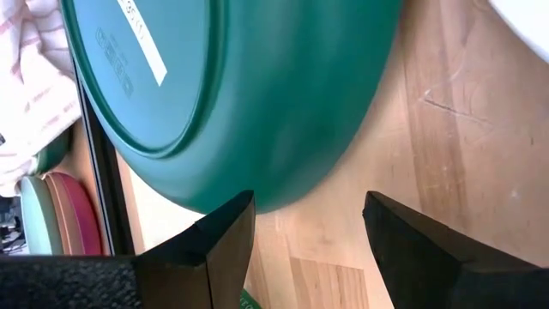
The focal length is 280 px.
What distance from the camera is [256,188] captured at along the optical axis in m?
0.124

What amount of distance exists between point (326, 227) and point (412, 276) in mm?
71

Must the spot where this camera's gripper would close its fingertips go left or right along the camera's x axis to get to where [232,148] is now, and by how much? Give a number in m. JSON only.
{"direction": "left", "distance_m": 0.028}

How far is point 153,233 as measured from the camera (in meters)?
0.271

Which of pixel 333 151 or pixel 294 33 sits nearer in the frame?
pixel 294 33

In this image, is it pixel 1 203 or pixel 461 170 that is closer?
pixel 461 170

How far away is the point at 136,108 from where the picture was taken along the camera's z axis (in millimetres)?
151

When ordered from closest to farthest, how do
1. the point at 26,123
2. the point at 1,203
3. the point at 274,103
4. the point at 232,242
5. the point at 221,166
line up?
the point at 232,242, the point at 274,103, the point at 221,166, the point at 26,123, the point at 1,203

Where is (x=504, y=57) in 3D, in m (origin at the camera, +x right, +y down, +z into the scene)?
(0.073, -0.032, 0.088)

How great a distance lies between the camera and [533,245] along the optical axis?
0.294 ft

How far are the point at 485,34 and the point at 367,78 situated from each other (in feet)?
0.127

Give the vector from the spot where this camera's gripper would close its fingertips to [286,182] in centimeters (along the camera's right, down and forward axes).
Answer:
(-0.6, -0.8, 1.3)

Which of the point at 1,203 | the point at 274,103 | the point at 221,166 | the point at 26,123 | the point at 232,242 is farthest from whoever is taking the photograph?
the point at 1,203

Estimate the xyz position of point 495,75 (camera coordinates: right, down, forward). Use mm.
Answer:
(72, -27, 90)

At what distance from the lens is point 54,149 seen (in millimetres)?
405

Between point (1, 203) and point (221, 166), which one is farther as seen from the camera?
point (1, 203)

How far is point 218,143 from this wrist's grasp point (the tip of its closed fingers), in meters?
0.042

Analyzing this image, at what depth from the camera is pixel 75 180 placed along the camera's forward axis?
1.354 feet

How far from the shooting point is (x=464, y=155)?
9.9 cm

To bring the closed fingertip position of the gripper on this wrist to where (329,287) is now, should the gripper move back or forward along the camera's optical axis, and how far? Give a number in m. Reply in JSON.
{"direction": "forward", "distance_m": 0.035}

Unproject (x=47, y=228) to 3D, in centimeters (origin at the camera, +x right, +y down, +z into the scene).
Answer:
(-29.0, 9.0, 34.7)

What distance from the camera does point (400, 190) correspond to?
0.376ft

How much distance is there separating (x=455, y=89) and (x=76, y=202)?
17.66 inches

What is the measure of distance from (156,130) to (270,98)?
0.239ft

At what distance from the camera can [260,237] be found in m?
0.174

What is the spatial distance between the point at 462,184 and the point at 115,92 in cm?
18.6

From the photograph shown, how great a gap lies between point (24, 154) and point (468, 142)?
52.2cm
